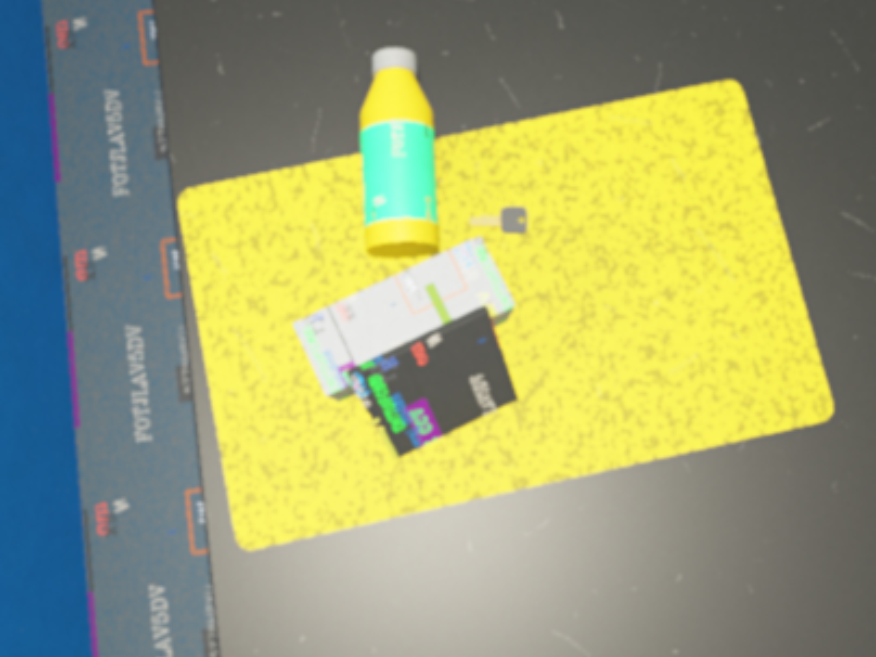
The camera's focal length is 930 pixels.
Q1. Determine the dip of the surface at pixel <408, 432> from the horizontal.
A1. 55°.

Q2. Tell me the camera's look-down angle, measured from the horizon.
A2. 81°.

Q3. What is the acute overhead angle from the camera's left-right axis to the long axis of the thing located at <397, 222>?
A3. 87°.

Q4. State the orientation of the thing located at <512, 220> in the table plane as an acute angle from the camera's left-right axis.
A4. 1°.

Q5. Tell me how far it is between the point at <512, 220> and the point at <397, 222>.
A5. 92mm.

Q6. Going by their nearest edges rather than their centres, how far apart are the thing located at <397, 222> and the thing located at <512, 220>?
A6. 27mm.

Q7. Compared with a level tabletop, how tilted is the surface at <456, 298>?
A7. 0°.

